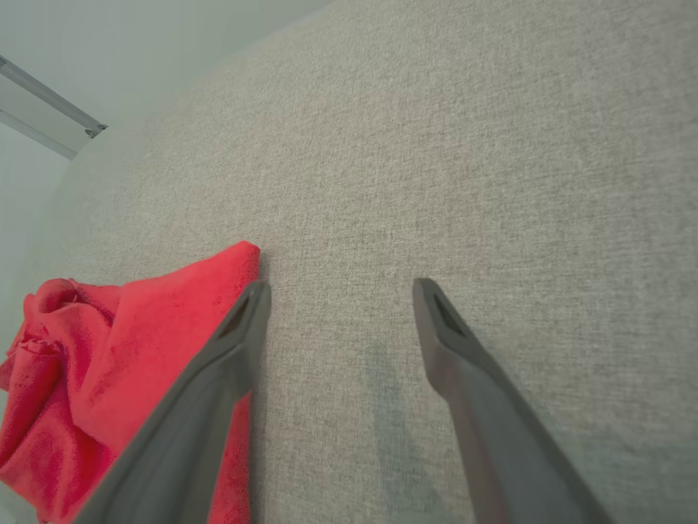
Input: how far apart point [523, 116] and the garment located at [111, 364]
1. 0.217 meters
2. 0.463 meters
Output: 1
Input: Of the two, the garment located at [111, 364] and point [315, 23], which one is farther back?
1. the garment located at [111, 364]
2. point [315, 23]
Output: 2
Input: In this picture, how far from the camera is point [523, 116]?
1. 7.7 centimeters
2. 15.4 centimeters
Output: 2
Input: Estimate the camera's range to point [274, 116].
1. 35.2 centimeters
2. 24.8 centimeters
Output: 2
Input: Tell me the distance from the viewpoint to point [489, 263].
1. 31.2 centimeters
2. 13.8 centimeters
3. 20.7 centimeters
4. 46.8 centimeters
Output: 2
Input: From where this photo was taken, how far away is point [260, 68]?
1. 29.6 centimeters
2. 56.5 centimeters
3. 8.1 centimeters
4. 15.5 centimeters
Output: 1
